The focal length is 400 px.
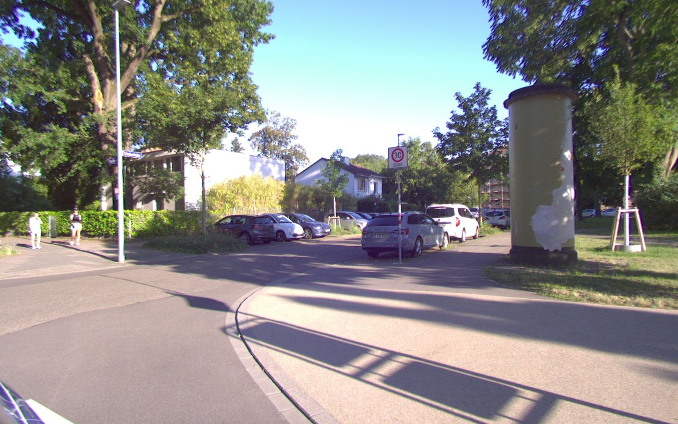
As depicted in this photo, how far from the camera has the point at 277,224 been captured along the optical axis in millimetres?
21479

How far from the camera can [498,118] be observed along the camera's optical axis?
25389 mm

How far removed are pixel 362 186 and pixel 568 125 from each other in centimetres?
4167

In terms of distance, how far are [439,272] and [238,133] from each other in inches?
459

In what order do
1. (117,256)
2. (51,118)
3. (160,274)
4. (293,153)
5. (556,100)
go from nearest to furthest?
(556,100)
(160,274)
(117,256)
(51,118)
(293,153)

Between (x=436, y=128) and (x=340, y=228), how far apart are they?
28.6 ft

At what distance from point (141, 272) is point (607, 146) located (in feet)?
47.0

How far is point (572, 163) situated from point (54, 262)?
16.4m

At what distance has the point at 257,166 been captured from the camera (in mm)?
33832

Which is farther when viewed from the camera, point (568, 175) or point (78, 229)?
point (78, 229)

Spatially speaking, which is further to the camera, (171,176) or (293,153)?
(293,153)

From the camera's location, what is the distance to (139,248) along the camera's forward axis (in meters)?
17.8

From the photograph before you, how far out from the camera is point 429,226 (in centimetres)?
1388

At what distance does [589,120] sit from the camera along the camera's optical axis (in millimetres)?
12609

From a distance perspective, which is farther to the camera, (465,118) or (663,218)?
(465,118)

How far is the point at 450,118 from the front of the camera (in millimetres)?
24601

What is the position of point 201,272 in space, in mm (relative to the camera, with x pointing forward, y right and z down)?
(10683, -3698, 1585)

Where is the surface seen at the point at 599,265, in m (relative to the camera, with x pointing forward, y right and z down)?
(9.38, 6.01, 1.20)

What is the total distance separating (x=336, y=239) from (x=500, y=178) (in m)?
10.2

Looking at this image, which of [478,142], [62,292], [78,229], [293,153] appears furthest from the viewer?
[293,153]

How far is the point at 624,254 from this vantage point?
11.5m

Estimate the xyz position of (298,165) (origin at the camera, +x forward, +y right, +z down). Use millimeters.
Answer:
(62904, -6395, -7154)

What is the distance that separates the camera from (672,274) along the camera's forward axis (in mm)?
7820
